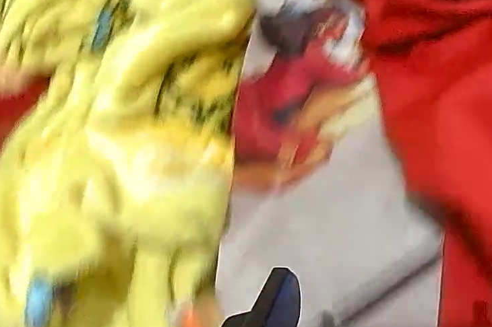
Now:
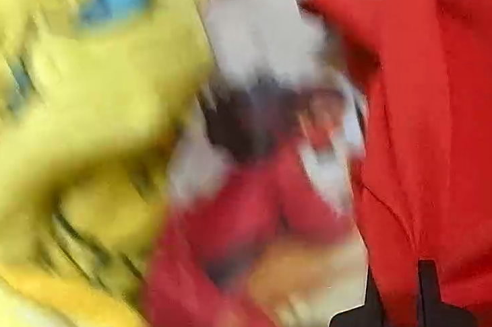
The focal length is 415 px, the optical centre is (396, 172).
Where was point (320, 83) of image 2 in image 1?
[330, 5]
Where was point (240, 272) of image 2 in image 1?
[290, 116]
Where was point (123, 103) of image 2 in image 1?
[213, 14]
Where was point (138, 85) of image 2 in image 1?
[221, 4]
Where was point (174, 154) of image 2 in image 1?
[243, 48]
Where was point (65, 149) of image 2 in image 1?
[178, 40]
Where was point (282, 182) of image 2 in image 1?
[312, 63]
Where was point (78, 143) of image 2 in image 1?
[186, 37]
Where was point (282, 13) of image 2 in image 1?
out of view
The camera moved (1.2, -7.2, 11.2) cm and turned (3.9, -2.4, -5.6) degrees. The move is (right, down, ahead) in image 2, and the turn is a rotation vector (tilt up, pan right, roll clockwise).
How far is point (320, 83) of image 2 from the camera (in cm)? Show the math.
In image 1: (330, 5)
Lens distortion: too large to triangulate
Depth by eye ≈ 22.3 cm
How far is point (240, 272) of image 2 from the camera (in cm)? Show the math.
In image 1: (290, 116)
Lens distortion: too large to triangulate
Depth by eye ≈ 17.4 cm
